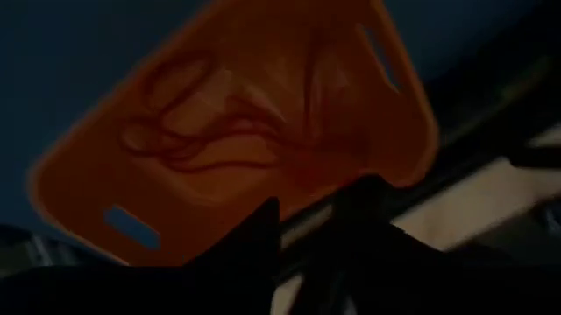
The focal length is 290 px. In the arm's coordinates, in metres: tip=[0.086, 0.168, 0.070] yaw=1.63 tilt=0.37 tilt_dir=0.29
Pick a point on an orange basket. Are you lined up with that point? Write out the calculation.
Orange basket: at (259, 113)
Where the gripper would land: (291, 115)
Error right in the image ~ -0.017 m
Error up in the image ~ 0.002 m
Image right, in the arm's axes = (cos(yaw), sin(yaw)) = (cos(1.63), sin(1.63)) = (-0.059, 0.998)
Image up, in the arm's axes = (-sin(yaw), cos(yaw)) = (-0.998, -0.059)
Move = error right * image right + error up * image up = -0.017 * (-0.059, 0.998) + 0.002 * (-0.998, -0.059) = (-0.001, -0.017) m
New position = tip + move = (0.086, 0.168) + (-0.001, -0.017) = (0.085, 0.151) m
Distance to move = sqrt((-0.001)**2 + (-0.017)**2) = 0.017 m
Lined up (within 0.02 m)? 0.017 < 0.02, so yes
